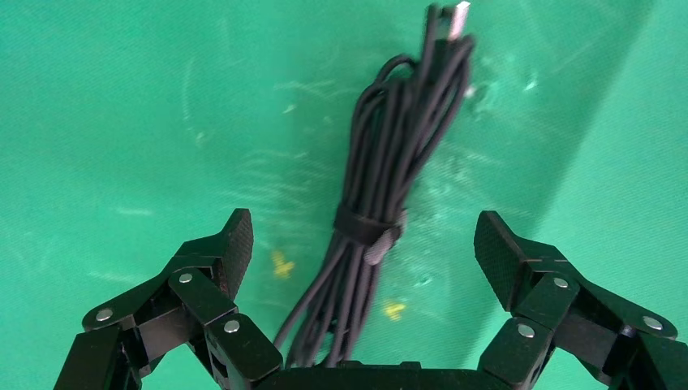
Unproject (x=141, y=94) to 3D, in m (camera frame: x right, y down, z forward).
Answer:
(-0.101, -0.052, 0.174)

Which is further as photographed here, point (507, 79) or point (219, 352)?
point (507, 79)

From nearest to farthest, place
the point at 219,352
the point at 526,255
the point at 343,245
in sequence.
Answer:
the point at 219,352, the point at 526,255, the point at 343,245

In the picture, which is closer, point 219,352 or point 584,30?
point 219,352

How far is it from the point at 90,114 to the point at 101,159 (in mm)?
23

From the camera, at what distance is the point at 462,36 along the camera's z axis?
15.4cm

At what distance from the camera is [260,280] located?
0.193m

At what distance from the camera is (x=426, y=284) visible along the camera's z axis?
185 millimetres

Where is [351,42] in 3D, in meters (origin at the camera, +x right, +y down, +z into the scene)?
(0.003, -0.071, 0.160)

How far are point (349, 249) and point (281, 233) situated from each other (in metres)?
0.039

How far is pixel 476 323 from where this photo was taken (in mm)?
189

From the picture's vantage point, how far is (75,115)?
17.9 centimetres

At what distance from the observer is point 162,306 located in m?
0.102

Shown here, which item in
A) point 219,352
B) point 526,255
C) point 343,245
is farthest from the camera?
point 343,245

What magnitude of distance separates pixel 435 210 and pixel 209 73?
0.128 m

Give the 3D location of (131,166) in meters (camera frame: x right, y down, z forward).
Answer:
(-0.112, -0.017, 0.183)

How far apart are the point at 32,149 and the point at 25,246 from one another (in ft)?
0.189

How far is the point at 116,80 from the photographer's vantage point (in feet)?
0.568

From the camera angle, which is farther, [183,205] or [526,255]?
[183,205]

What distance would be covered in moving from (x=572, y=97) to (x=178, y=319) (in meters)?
0.180

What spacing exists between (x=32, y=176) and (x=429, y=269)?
0.717 feet

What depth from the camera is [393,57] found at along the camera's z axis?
0.522 feet

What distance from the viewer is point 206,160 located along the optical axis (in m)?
0.179
